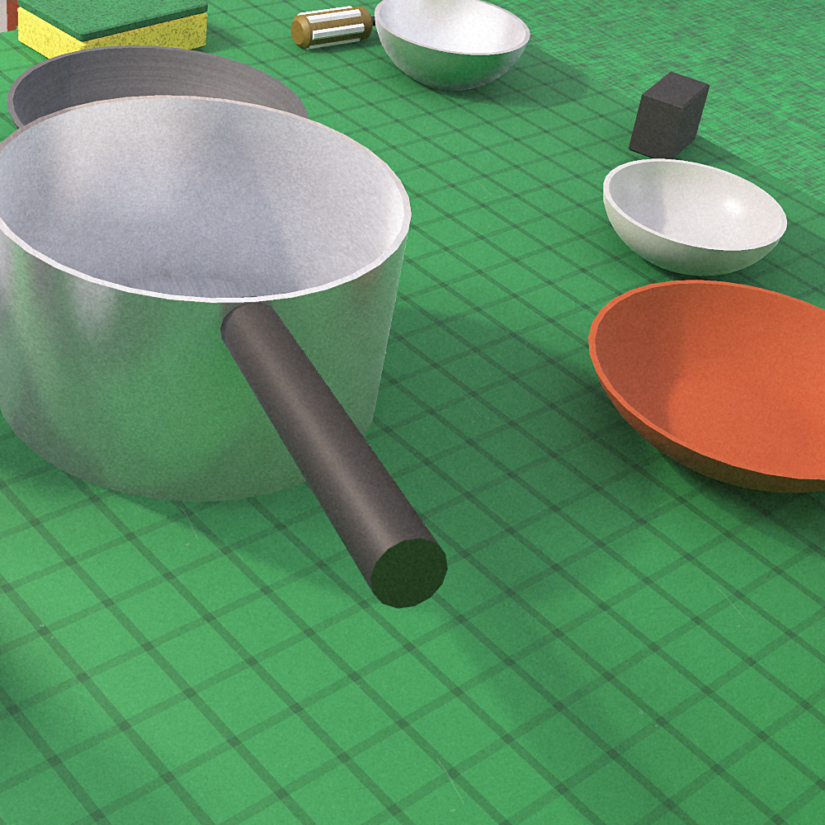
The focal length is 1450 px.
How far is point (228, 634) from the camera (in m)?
0.52
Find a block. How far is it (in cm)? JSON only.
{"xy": [668, 116], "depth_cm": 86.6}
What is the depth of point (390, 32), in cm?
89.3
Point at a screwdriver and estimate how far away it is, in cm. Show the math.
Location: (332, 27)
Opposite edges: (291, 33), (375, 21)
Size in pixels = √((375 - 291)² + (33 - 21)²) = 85 px
Real size ≈ 5.8 cm
Distance from the camera = focal length × real size / size in pixels = 1450 × 5.8 / 85 = 98.9 cm
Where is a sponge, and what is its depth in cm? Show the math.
Location: (110, 24)
Opposite edges: (18, 29), (205, 29)
Size in pixels = 205 - 18 = 187 px
Real size ≈ 11.4 cm
Distance from the camera = focal length × real size / size in pixels = 1450 × 11.4 / 187 = 88.4 cm
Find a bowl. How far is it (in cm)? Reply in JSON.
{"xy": [451, 34], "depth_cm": 96.4}
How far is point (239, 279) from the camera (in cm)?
69.7
